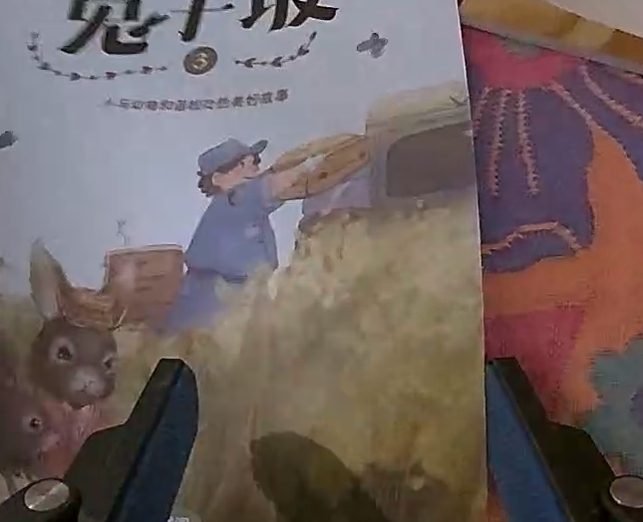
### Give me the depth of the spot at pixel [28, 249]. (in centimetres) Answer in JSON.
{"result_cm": 15}

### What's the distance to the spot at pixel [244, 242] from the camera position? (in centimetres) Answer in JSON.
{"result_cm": 14}

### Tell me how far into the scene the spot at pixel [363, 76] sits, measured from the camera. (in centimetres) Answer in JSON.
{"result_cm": 15}

